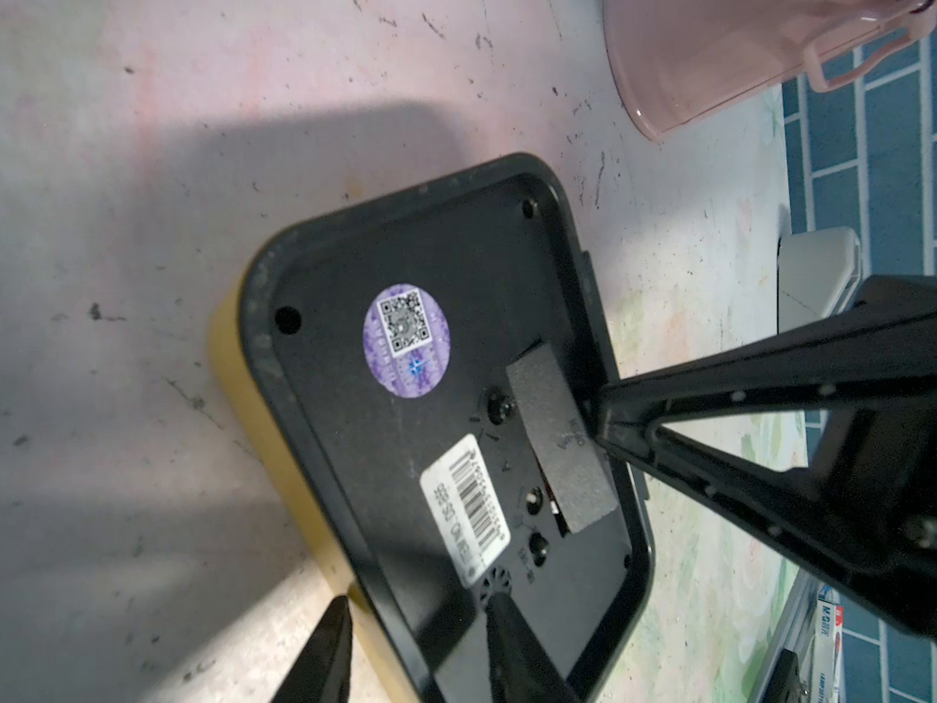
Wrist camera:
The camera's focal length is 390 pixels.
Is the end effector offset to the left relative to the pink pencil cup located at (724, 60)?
yes

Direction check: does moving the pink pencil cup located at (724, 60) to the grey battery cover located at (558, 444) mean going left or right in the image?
left

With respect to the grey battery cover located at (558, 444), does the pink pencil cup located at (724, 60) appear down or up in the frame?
up

